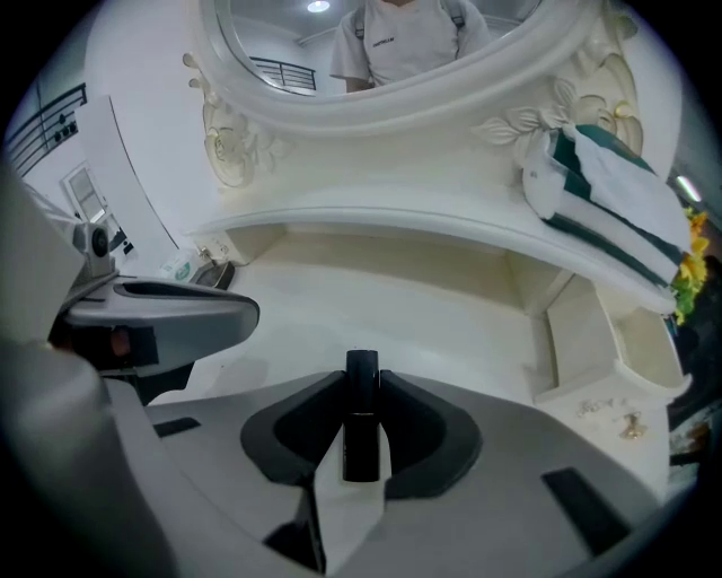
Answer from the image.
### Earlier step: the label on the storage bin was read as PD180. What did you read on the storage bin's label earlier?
The storage bin's label read PD180.

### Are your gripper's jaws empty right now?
No, a black cylindrical object is held between them.

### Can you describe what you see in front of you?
My gripper is holding a small black cylinder over a cream-white dressing table with carved flower decorations, a mirror, and a white and green item at the upper right.

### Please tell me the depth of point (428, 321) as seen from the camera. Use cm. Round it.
Around 15 cm

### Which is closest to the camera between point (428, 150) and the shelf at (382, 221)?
The shelf at (382, 221)

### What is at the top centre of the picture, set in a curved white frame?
A mirror

